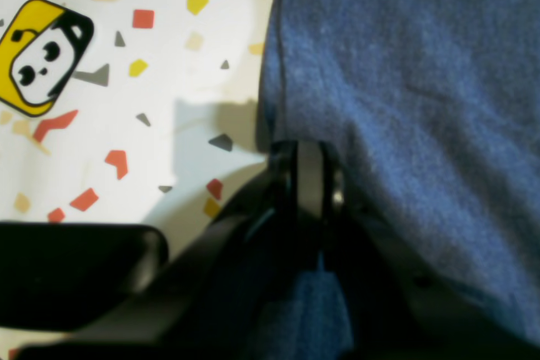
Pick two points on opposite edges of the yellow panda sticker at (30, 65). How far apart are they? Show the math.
Physical span ≈ 4.8 cm
Edge pixels: (9, 104), (63, 8)
Apparent span = √((63 - 9)² + (104 - 8)²) = 110 px
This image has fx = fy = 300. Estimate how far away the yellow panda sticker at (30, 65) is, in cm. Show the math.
Distance from the camera = focal length · physical span / apparent span = 300 · 4.8 / 110 = 13.1 cm
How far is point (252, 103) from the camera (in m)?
0.125
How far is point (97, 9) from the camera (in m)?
0.130
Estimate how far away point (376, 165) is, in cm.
12.0
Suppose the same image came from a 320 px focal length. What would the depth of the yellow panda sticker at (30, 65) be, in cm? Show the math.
Distance from the camera = focal length · physical span / apparent span = 320 · 4.8 / 110 = 14.0 cm
